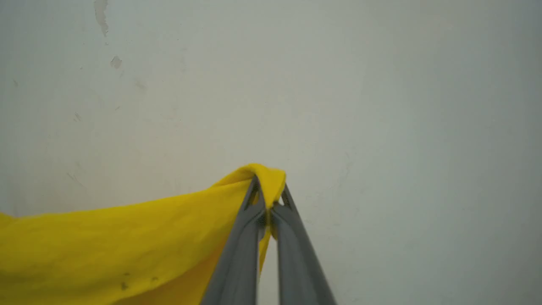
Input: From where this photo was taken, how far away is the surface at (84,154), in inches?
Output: Its depth is about 11.9 in.
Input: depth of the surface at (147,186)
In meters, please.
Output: Around 0.300 m.
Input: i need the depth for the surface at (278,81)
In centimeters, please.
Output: Maybe 28.1 cm.
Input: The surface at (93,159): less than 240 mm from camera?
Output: No
